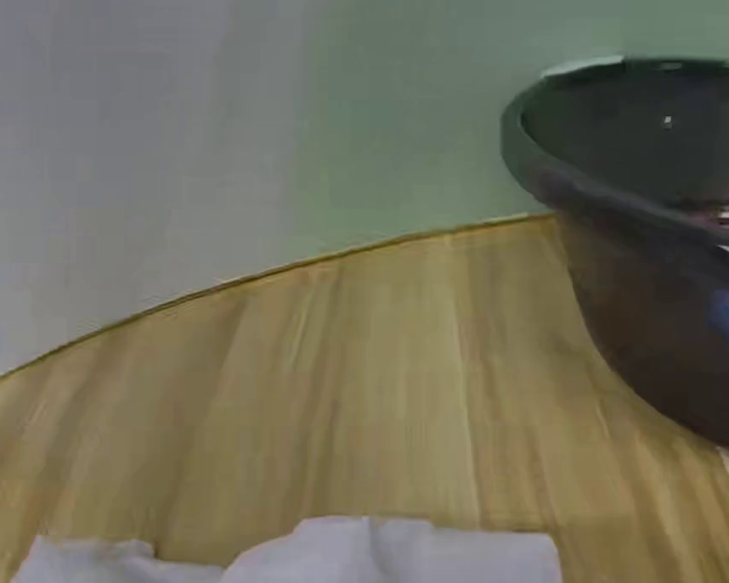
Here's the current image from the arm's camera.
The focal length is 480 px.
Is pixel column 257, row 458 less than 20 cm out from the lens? No.
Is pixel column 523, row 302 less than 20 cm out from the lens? No.
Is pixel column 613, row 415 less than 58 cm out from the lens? Yes.
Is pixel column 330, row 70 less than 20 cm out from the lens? No.
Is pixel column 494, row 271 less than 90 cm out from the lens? Yes.
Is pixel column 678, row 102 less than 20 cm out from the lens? No.
